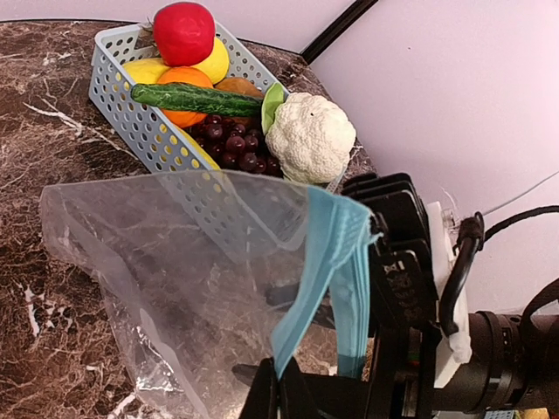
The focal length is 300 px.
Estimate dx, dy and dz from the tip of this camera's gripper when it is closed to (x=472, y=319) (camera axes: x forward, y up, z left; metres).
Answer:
(0.034, -0.003, -0.103)

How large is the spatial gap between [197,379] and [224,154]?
0.228 metres

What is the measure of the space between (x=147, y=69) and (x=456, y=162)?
64.6 centimetres

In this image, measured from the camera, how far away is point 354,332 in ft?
0.346

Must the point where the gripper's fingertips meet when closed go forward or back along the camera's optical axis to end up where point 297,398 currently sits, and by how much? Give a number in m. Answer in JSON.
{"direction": "back", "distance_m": 0.027}

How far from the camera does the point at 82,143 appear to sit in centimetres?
26.5

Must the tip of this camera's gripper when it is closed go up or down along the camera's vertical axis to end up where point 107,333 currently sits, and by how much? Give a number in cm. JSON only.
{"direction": "down", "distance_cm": 4.9}

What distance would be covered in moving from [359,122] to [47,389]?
0.802 m

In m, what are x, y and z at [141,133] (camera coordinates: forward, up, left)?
(0.270, 0.076, 0.129)

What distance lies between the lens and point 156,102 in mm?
226

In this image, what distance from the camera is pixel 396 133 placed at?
2.244 feet

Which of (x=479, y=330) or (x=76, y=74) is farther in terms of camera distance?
(x=76, y=74)

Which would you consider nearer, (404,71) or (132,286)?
(132,286)

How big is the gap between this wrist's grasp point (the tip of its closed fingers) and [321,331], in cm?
28.4

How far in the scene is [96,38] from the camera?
0.225 metres

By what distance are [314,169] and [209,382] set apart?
244mm

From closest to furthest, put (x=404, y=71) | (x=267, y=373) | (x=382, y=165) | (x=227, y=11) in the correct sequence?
(x=267, y=373), (x=227, y=11), (x=404, y=71), (x=382, y=165)

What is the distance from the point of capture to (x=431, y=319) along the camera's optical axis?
0.125 metres

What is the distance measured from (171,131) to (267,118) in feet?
0.451

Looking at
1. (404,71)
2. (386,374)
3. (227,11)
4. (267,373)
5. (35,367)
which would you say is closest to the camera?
(267,373)

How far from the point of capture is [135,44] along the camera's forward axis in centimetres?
28.5

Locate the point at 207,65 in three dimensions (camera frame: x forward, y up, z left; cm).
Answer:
(34.2, 18.3, 8.1)

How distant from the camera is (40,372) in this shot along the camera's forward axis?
0.523ft

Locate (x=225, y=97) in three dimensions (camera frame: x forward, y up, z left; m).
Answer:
(0.298, 0.119, 0.048)

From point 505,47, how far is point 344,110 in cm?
45.4

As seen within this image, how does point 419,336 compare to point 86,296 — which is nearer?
point 419,336

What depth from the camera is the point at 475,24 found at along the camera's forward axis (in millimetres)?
475
